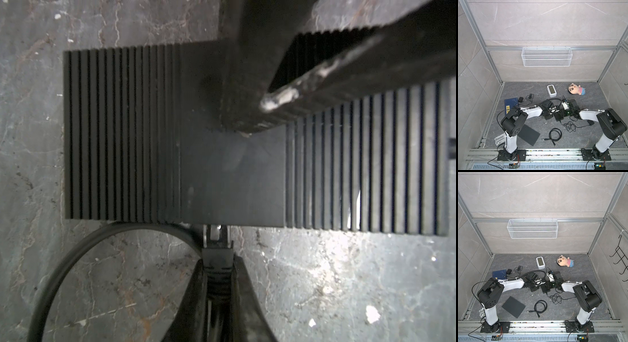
Can you tell how far the switch located at <124, 133> is from the camera? I need it in mm. Number only. 78
Please report the distance between the lens and the plug located at <217, 251>. I need it in mm. Number only. 83
What's the range from the camera to the surface at <278, 317>? I need it in mm. Number only. 100
Has the surface at <366, 254> got more than 61 mm of space between it and the camera? (Y/N) Y
Estimate the true distance between the switch located at <124, 133> and the plug located at <217, 251>. I need it in mm. Number only. 61
